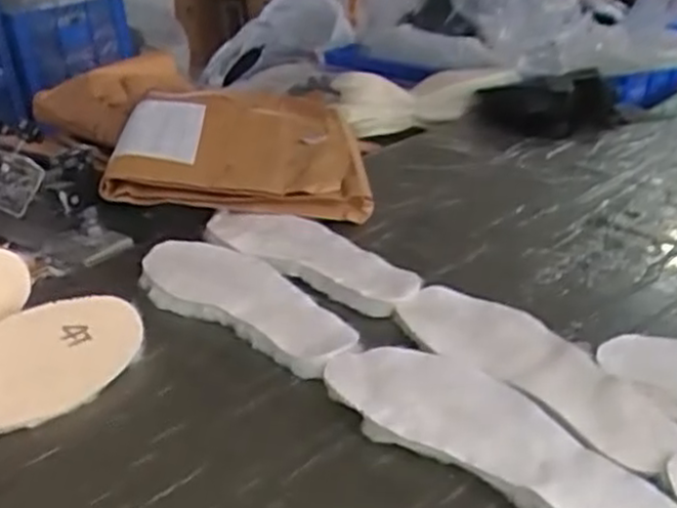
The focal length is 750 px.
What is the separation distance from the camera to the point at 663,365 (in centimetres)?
55.3

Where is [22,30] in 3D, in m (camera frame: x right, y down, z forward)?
(-1.066, -0.754, 2.491)

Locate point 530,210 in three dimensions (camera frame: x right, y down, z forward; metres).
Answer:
(0.213, -0.049, 0.843)

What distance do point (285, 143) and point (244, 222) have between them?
0.517 feet

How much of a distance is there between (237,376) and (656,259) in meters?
0.414

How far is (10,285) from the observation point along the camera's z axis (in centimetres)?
62.7

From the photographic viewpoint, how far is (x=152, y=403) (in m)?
0.575

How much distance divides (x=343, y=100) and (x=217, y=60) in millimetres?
670

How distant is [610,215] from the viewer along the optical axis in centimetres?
81.3

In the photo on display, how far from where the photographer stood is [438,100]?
114.7 centimetres

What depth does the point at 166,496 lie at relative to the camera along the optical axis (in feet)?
1.572

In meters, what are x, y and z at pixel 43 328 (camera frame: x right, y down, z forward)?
(-0.235, 0.059, 0.590)

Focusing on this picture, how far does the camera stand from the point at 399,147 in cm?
104.7

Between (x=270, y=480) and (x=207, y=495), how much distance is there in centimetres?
4.2

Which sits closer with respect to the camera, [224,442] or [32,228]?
[224,442]

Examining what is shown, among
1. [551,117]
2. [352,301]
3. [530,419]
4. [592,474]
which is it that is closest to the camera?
[592,474]

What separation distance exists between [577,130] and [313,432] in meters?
0.680

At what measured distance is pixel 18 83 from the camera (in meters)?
2.506

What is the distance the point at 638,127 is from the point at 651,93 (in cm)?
56.3

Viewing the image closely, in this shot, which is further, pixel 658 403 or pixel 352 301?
pixel 352 301

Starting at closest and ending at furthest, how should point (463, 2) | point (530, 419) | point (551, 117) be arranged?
point (530, 419), point (551, 117), point (463, 2)

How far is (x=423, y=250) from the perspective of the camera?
2.526ft

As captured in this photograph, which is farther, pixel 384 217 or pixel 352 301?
pixel 384 217
